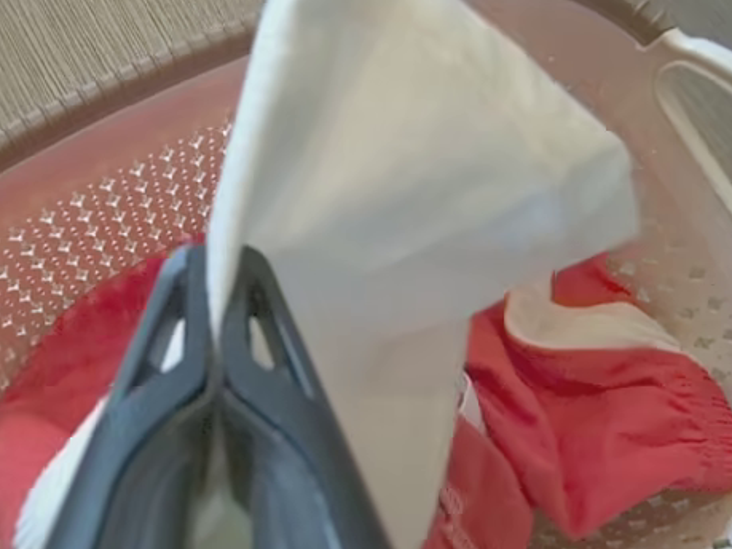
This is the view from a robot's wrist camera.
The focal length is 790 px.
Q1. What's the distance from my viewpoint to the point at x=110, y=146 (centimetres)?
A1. About 24.7 cm

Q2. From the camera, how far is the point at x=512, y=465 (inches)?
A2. About 11.6 in

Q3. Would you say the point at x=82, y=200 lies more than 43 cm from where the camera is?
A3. Nope

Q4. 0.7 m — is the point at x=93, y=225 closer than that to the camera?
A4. Yep

